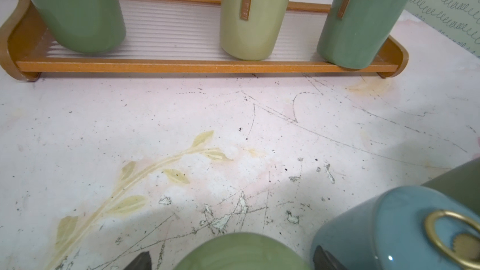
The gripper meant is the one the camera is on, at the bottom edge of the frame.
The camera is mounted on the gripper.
[request] whats the distance gripper tips -> the green canister @ 365,12
Answer in centimetres. Answer in JSON.
[reply] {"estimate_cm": 27}
[request] left or right for the sage canister @ 253,10
Answer in JSON.
[reply] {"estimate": "right"}
[request] Would you say the end effector should go up or down, in its camera view, to point directly at the sage canister @ 253,10? Answer in JSON.
[reply] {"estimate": "up"}
[request] Tool tip moves 29cm along its heading. Still short of the sage canister @ 253,10 afterwards? Answer in JSON.
[reply] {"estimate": false}
